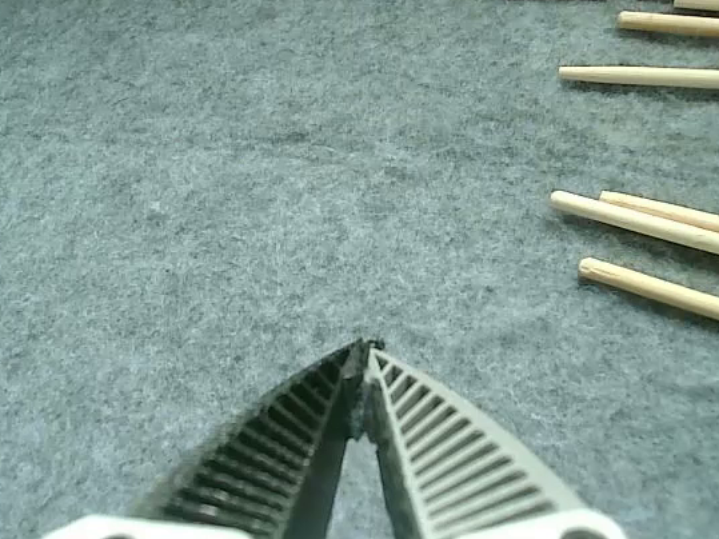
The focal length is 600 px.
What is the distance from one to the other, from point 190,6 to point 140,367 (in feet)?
0.543

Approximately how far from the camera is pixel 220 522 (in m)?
0.081

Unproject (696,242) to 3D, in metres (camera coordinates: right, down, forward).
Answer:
(0.092, -0.007, 0.160)

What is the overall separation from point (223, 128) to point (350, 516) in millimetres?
149

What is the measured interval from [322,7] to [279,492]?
0.695ft

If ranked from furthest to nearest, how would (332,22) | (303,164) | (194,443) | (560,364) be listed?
(332,22)
(303,164)
(194,443)
(560,364)

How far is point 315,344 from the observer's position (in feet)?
0.605

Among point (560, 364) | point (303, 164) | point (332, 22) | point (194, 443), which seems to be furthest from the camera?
point (332, 22)

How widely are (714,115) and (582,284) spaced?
6.9cm

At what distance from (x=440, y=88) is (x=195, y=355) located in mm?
124

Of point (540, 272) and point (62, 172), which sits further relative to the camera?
point (62, 172)

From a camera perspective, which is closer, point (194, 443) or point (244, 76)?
point (194, 443)

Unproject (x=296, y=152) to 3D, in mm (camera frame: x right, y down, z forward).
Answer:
(-23, -42, 218)

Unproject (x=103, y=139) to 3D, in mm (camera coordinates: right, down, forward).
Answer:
(-103, -53, 249)

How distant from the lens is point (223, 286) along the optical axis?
0.203m

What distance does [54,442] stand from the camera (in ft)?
0.642

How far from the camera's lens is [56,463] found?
192 mm

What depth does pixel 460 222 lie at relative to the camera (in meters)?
0.188

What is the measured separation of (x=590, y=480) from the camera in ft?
0.486

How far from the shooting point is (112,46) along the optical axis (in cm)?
27.4

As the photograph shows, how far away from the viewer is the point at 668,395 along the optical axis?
0.495ft

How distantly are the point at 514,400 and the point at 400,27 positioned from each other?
14.8 centimetres

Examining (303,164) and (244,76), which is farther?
(244,76)
